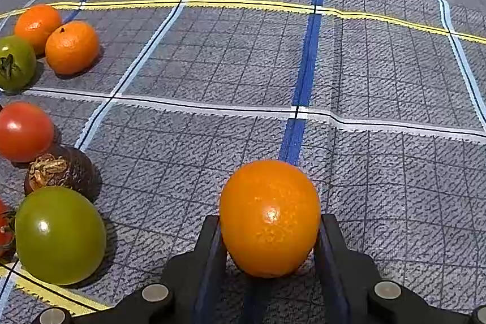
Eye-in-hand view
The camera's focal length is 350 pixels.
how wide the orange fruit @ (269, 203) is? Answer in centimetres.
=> 3.0 cm.
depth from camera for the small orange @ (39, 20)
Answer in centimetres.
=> 20.5 cm.
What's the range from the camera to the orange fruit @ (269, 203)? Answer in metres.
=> 0.100 m.
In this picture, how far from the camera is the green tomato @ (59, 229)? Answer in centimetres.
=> 9.7 cm.
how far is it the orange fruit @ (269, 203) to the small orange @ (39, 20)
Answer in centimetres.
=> 22.4 cm.
